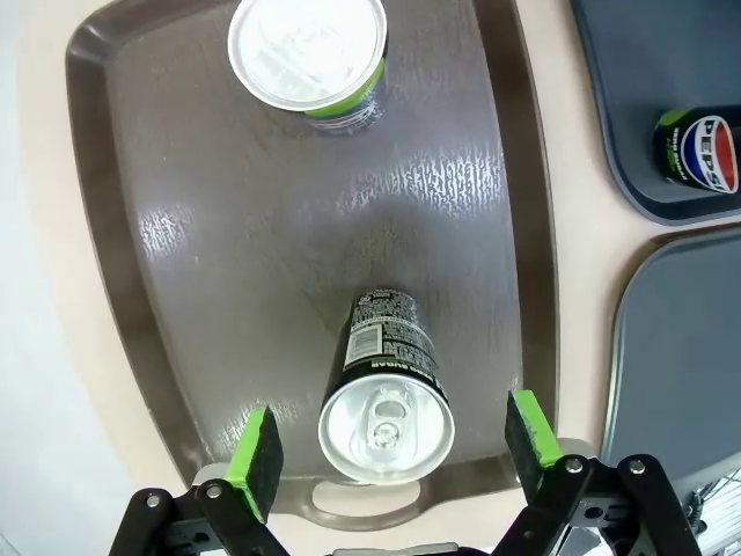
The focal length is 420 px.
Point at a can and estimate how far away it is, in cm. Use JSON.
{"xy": [387, 429], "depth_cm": 15.2}
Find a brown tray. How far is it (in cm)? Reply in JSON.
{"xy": [240, 225], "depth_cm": 25.0}
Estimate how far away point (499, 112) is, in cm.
22.4
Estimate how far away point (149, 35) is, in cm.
20.9
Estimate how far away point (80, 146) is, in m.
0.21
